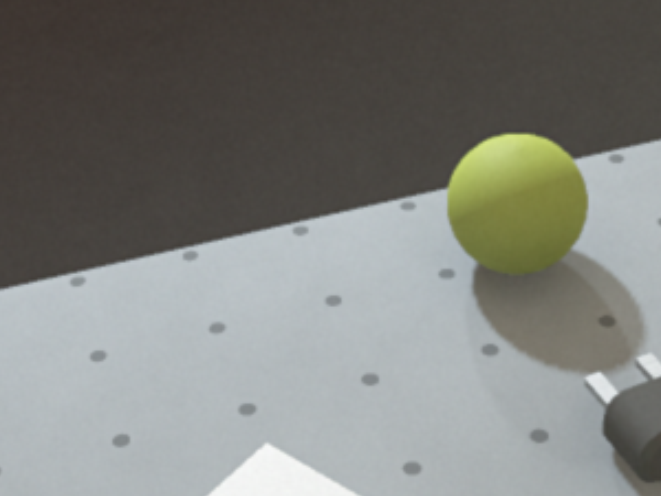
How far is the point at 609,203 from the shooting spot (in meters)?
0.675

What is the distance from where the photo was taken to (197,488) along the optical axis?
55.8 cm

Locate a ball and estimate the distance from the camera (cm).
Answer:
(516, 203), 60.4 cm

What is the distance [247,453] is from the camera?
57.1cm

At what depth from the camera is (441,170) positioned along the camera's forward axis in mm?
1948

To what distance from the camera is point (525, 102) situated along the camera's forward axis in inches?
80.93
